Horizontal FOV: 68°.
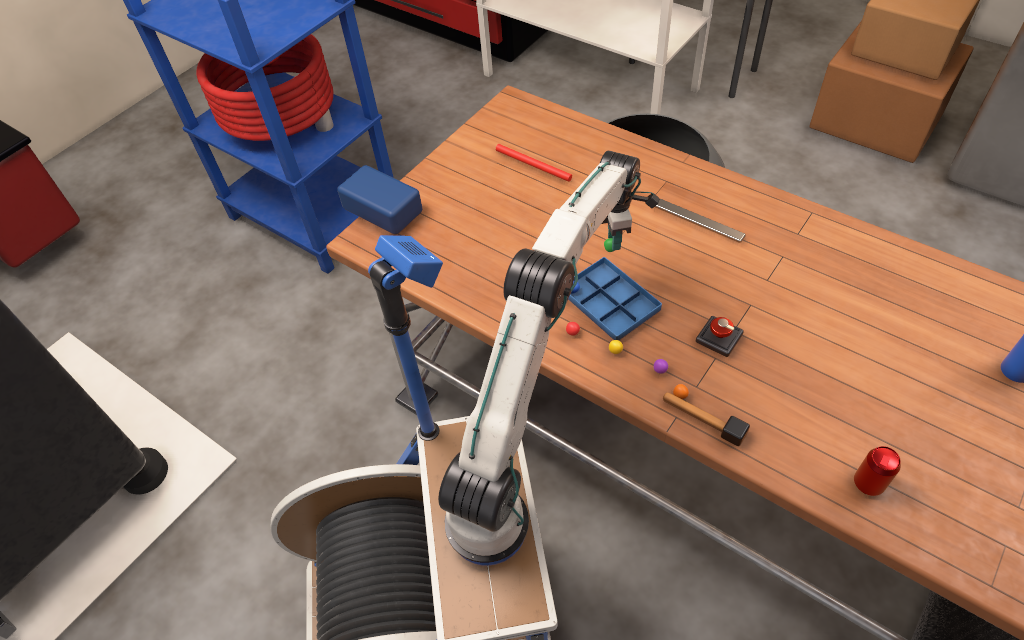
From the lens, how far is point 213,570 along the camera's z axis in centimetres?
250.7

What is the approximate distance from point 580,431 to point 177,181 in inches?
93.40

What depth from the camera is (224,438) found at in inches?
110.73

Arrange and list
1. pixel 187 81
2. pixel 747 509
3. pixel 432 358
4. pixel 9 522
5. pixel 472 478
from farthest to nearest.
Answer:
pixel 187 81
pixel 432 358
pixel 747 509
pixel 9 522
pixel 472 478

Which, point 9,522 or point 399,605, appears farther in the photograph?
point 9,522

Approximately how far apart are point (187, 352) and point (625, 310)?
195.0 centimetres

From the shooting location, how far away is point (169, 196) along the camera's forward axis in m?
3.654

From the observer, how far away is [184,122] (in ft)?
10.152

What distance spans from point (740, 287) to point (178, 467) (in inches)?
80.08

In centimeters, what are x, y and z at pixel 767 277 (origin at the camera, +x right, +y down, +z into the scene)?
(67.7, -11.3, 202.1)

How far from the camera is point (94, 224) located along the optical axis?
3564 millimetres

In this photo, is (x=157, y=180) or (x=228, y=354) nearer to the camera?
(x=228, y=354)

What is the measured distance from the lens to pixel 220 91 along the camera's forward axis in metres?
2.766

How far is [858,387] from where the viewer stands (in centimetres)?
179.9

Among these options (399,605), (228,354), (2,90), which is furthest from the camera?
(2,90)

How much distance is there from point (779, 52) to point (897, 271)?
2.484 meters

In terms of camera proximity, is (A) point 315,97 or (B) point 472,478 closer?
(B) point 472,478

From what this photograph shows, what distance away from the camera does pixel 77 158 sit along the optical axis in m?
3.873

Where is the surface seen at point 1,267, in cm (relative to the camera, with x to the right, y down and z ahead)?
(-229.2, -23.6, 342.6)

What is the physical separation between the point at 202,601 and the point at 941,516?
2130mm

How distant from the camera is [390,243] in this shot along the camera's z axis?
137.2 centimetres

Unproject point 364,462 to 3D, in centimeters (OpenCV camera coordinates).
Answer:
(-52.5, 50.8, 271.8)

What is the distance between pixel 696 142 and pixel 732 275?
0.762 meters
